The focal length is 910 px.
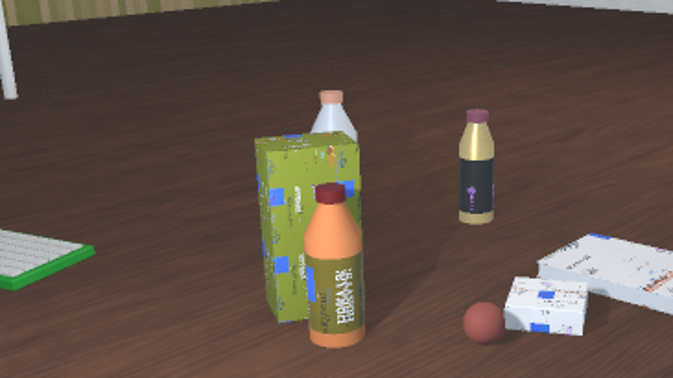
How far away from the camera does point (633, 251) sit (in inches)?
42.46

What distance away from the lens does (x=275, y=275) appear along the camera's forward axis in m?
0.960

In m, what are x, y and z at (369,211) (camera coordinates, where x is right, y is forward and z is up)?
(0.050, 1.335, -0.033)

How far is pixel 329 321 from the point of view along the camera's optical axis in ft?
2.978

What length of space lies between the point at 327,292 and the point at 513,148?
2.780ft

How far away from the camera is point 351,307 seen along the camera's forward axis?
35.72 inches

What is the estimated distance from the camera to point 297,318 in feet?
3.216

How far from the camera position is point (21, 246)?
1199 millimetres

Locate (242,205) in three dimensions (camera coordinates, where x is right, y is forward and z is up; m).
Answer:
(-0.138, 1.384, -0.026)

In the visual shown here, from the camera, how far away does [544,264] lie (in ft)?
3.467

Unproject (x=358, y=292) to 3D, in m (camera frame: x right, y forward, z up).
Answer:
(0.023, 0.911, -0.104)

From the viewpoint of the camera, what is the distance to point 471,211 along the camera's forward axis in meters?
1.258

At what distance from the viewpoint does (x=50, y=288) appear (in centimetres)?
110.2
